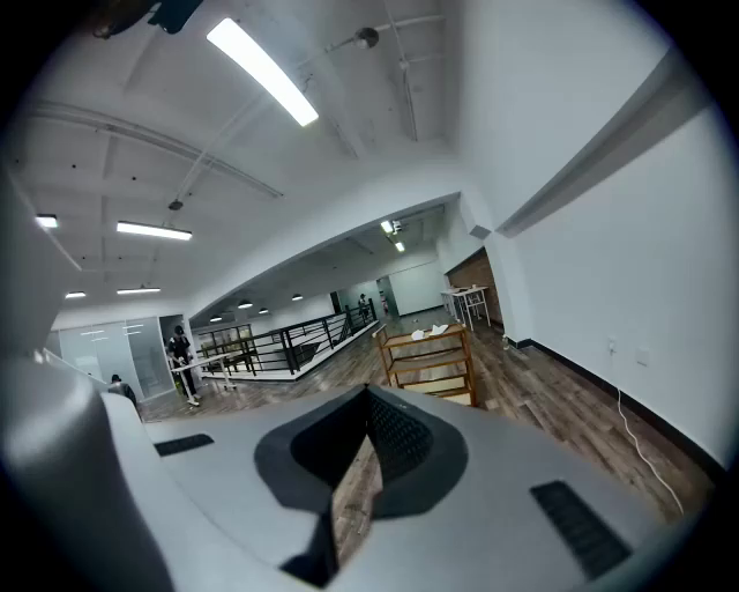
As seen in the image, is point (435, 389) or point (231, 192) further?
point (231, 192)

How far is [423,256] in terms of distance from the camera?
5416 mm

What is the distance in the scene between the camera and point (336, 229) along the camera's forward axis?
2.48 m

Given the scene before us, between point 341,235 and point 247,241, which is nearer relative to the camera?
point 341,235

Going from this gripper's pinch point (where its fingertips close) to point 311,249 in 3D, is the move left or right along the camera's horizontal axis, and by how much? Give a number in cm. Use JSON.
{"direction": "left", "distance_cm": 90.8}

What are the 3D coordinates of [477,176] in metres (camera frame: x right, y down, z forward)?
(1.313, -1.494, 1.628)

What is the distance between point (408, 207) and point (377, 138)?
4.075 ft

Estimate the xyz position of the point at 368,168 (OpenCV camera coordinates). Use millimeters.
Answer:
(18, -1984, 2244)

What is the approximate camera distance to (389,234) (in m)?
4.81

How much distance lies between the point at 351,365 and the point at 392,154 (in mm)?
3566

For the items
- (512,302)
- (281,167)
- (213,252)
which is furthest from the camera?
(213,252)

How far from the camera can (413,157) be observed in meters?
2.03

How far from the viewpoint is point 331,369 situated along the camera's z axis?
10.456 feet

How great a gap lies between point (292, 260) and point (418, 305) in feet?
13.60

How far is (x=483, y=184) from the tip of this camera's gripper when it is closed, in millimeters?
2442

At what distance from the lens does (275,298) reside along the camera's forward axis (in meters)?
5.59

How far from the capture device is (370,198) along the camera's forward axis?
2.29 meters

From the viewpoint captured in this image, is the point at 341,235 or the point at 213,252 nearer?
the point at 341,235

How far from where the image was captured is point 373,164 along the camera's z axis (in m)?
2.21

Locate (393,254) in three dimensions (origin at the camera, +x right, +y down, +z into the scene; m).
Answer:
(0.843, -1.529, 5.648)

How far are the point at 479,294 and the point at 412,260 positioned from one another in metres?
2.74

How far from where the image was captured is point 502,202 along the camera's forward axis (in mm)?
1378

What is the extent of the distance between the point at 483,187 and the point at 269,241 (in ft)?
11.28

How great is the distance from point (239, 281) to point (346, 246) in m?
3.23

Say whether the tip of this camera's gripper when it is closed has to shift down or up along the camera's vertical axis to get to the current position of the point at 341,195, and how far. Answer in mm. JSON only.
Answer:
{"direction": "up", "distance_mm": 1660}

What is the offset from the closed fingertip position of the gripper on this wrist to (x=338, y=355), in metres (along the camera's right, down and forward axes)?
(-0.691, 1.266, 4.004)

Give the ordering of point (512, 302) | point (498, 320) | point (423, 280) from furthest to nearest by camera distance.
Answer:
point (423, 280) → point (498, 320) → point (512, 302)
